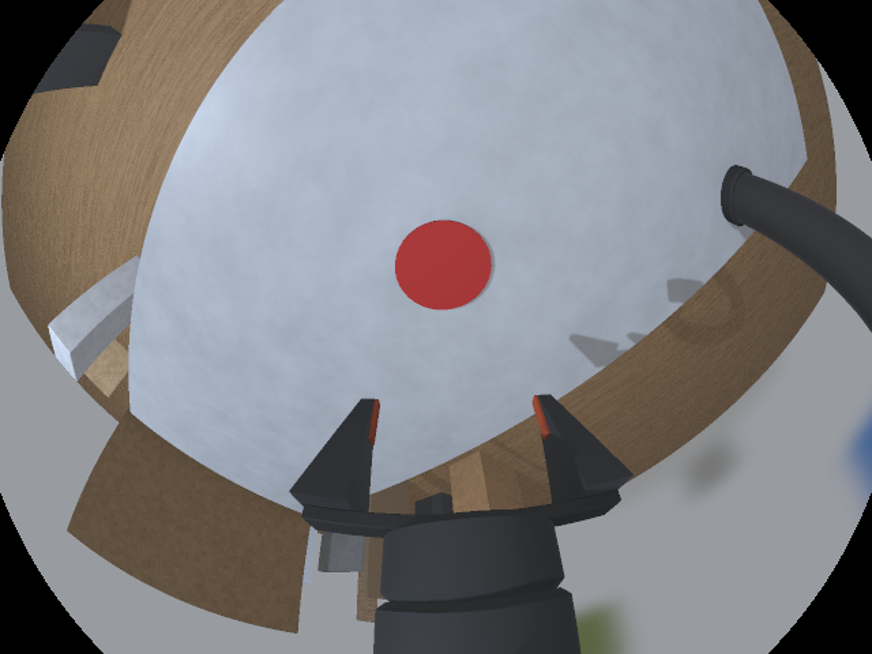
* **camera range to the coaster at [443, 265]:** 28.2 centimeters
* **forward distance from the gripper tips along the approach axis to the spot at [371, 138]:** 17.4 centimeters
* **fingers to the spot at [363, 309] forward along the tool axis:** 17.3 centimeters
